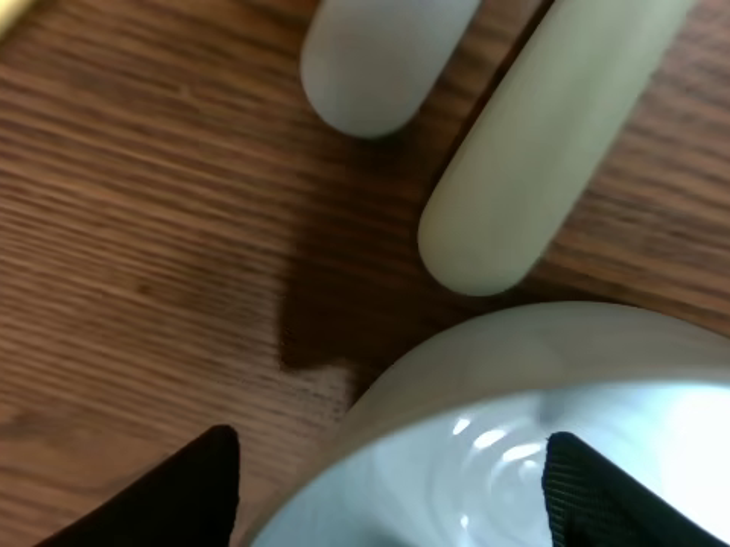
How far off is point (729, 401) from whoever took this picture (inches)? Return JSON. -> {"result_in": 3.7}
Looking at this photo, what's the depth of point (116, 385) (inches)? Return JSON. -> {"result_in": 4.9}
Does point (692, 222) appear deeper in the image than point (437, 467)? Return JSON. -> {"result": false}
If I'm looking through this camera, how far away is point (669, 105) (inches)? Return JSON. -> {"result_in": 3.2}
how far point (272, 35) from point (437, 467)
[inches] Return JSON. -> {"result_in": 3.7}
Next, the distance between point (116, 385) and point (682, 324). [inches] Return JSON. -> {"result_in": 5.0}
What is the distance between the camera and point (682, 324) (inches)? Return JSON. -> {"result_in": 3.6}
